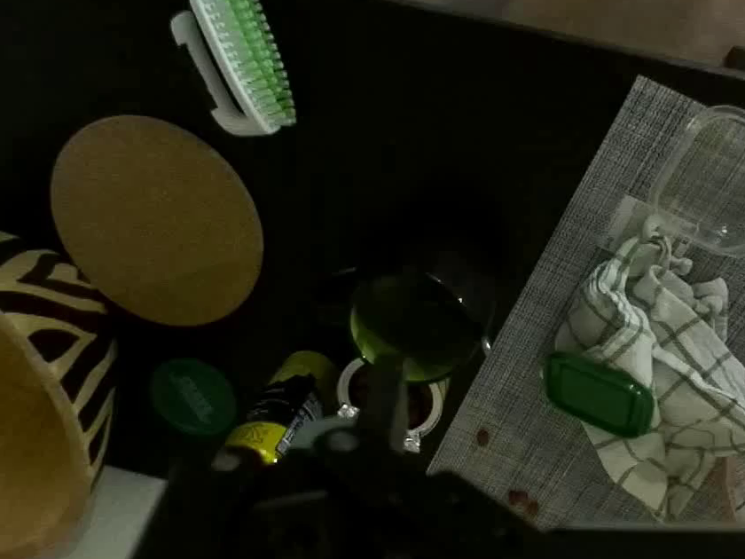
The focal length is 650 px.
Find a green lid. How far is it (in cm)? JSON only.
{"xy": [596, 393], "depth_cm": 50.1}
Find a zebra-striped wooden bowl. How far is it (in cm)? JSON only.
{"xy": [12, 473], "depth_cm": 58.7}
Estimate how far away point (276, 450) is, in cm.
46.8
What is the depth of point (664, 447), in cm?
55.4
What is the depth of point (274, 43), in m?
0.454
